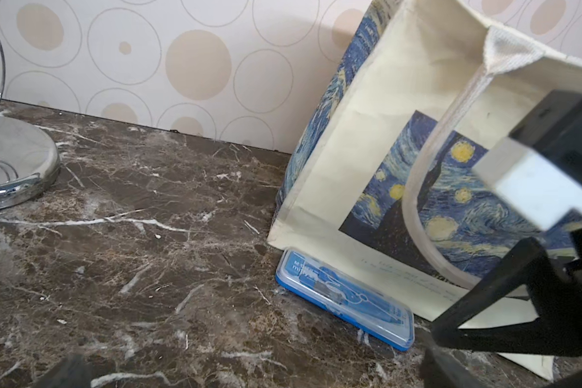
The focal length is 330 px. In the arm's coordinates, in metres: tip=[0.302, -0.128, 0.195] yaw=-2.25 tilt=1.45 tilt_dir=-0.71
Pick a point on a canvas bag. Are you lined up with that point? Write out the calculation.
Canvas bag: at (358, 118)
Going straight down, the gripper lands: below the picture
Gap right in the picture ≈ 0.102 m
Gap up in the picture ≈ 0.239 m
Picture right, in the arm's axes = (cos(yaw), sin(yaw)) = (cos(-2.25), sin(-2.25)) = (-0.628, -0.778)
Picture up, in the arm's axes = (-sin(yaw), cos(yaw)) = (0.778, -0.628)
Move = gap right × picture right + gap up × picture up = 0.102 × (-0.628, -0.778) + 0.239 × (0.778, -0.628) = (0.122, -0.229) m
Target = tip + move = (0.302, -0.128) + (0.122, -0.229) = (0.424, -0.357) m
Length of the move = √(0.122² + (-0.229)²) = 0.259 m
Lined up (within 0.02 m)? 0.259 ≥ 0.02, so no
